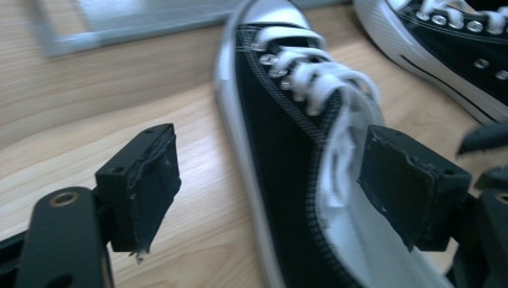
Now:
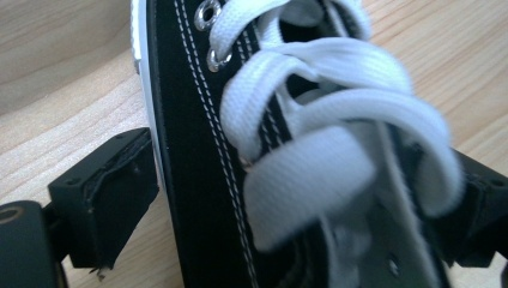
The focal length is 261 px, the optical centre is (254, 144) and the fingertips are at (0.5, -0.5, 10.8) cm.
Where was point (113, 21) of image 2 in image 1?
[196, 69]
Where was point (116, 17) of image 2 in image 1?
[199, 68]
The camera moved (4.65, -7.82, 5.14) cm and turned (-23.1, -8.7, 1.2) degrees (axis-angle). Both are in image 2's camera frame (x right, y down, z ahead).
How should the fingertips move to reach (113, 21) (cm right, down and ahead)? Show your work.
Match in image 1: (196, 69)
Lens distortion: small
Without the rotation = (196, 69) rotated by (23.1, 8.7, -1.2) degrees = (225, -63)
Shift in x = 225 - 113 = 112 px
Pixels from centre = 225 - 254 = -29 px
Depth = (focal length × move right - pixels from centre × move ahead) / shift = (261 × 4.65 - (-29) × 5.14) / 112 = (1213.65 - (-149.06)) / 112 = 1362.71 / 112 = 12.2 cm
Right of the camera = (x - centre x) × depth / focal length = (113 - 254) × 12.2 / 261 = -6.6 cm
Down from the camera = (y - centre y) × depth / focal length = (21 - 144) × 12.2 / 261 = -5.7 cm
From the fingertips = (right, down, depth) - fingertips = (-6.6, -5.7, 12.2) - (0.5, -0.5, 10.8) = (-7.1, -5.2, 1.4) cm
Between the fingers? no
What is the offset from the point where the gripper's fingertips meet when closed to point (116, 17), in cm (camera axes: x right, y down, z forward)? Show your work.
Match in image 1: (199, 68)
Lens distortion: small
Without the rotation = (199, 68) rotated by (23.1, 8.7, -1.2) degrees = (229, -65)
Shift in x = 229 - 116 = 113 px
Pixels from centre = 229 - 254 = -25 px
Depth = (focal length × move right - pixels from centre × move ahead) / shift = (261 × 4.65 - (-25) × 5.14) / 113 = (1213.65 - (-128.5)) / 113 = 1342.15 / 113 = 11.9 cm
Right of the camera = (x - centre x) × depth / focal length = (116 - 254) × 11.9 / 261 = -6.3 cm
Down from the camera = (y - centre y) × depth / focal length = (17 - 144) × 11.9 / 261 = -5.8 cm
From the fingertips = (right, down, depth) - fingertips = (-6.3, -5.8, 11.9) - (0.5, -0.5, 10.8) = (-6.8, -5.3, 1.1) cm
Between the fingers? no
